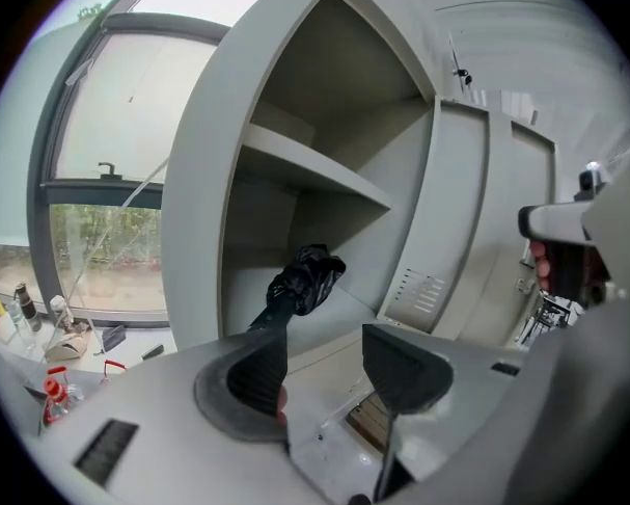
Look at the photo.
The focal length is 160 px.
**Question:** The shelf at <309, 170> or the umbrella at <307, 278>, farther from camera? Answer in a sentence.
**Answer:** The umbrella is further.

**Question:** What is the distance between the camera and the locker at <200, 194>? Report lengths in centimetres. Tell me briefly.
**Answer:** Roughly 6 cm from the viewpoint.

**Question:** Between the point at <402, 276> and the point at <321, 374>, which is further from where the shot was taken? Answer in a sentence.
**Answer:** The point at <402, 276> is the farther one.

